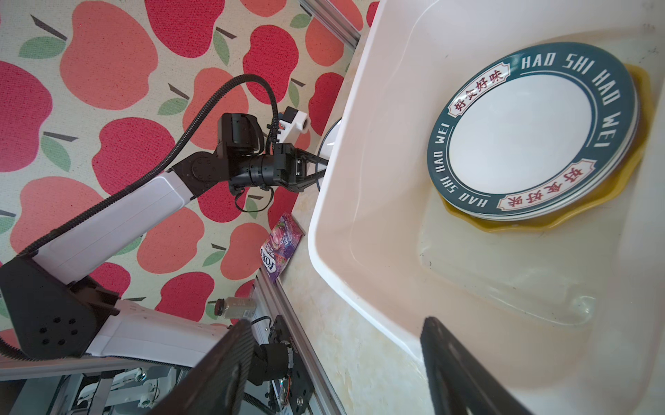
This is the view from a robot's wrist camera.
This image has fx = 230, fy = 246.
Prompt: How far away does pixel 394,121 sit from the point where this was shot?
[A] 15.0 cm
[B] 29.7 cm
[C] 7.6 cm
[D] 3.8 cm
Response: [B]

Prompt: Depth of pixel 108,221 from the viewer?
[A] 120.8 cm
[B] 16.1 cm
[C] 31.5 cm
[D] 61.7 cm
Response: [C]

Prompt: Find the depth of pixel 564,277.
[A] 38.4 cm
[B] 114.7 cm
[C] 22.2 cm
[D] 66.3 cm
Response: [C]

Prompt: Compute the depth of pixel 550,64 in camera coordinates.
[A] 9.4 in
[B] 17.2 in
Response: [A]

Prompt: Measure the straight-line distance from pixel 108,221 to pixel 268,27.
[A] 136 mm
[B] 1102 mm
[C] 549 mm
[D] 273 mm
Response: [C]

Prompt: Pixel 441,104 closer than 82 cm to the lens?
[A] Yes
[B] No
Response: [A]

